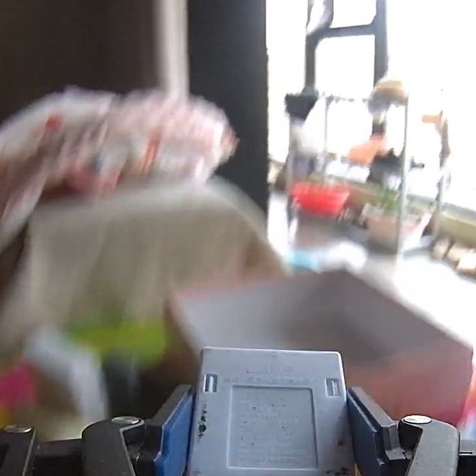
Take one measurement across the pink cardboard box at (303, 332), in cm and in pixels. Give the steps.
Real span ≈ 24.8 cm
Edges: (169, 309), (471, 361)
Span in the image = √((471 − 169)² + (361 − 309)²) = 306 px
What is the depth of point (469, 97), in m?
2.329
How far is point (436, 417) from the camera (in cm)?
36.2
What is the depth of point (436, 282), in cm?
203.4
